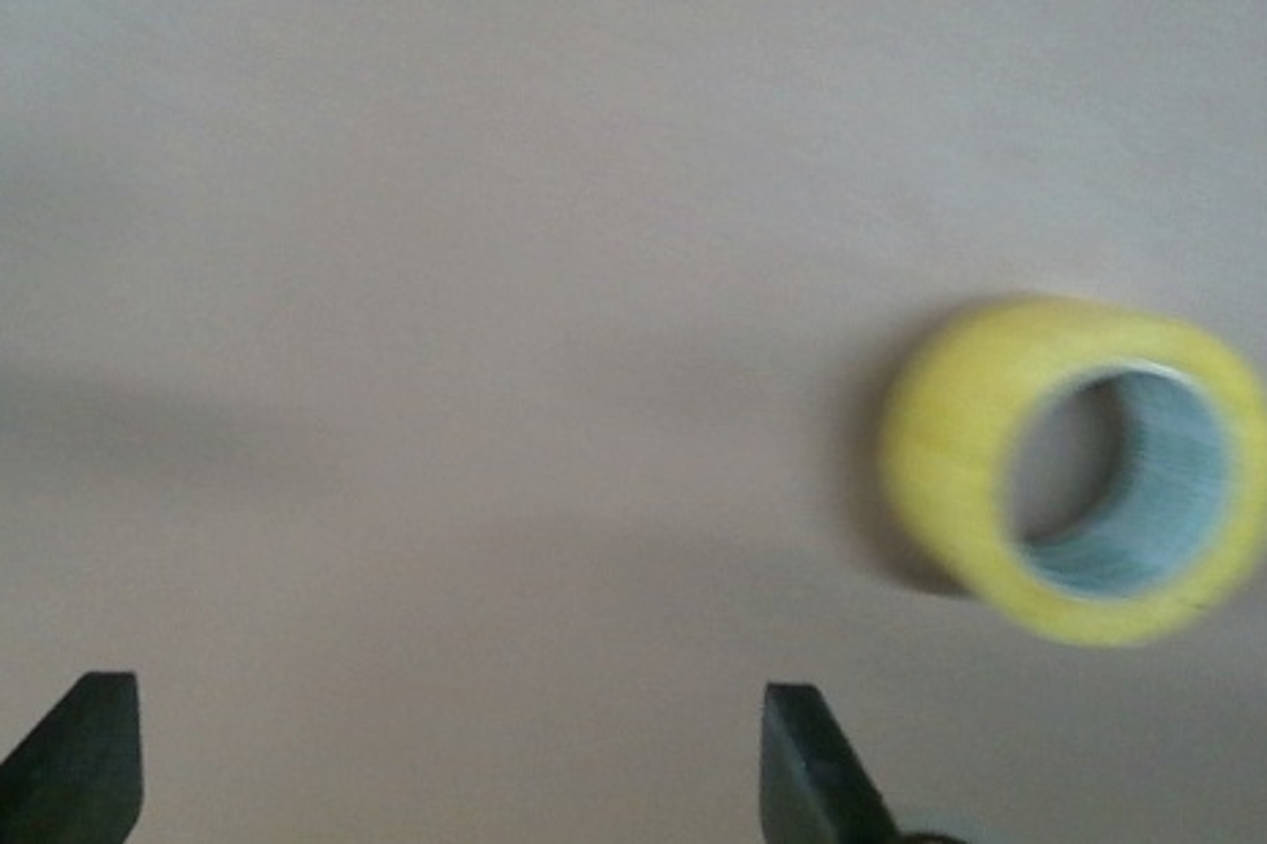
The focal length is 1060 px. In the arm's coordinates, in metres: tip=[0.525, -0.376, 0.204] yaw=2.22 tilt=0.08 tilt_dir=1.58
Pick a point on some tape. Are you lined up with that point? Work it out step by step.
Tape: pixel (1180, 525)
Spot straight below the gripper: (449, 443)
Gap right in the image ~ 0.242 m
Gap up in the image ~ -0.030 m
Image right, in the arm's axes = (cos(yaw), sin(yaw)) = (cos(2.22), sin(2.22)) = (-0.605, 0.797)
Image up, in the arm's axes = (-sin(yaw), cos(yaw)) = (-0.797, -0.605)
Move = gap right * image right + gap up * image up = 0.242 * (-0.605, 0.797) + (-0.030) * (-0.797, -0.605) = (-0.122, 0.211) m
Target = tip + move = (0.525, -0.376) + (-0.122, 0.211) = (0.403, -0.165) m
Length of the move = sqrt((-0.122)**2 + 0.211**2) = 0.244 m
Lined up (within 0.02 m)? 0.244 >= 0.02, so no
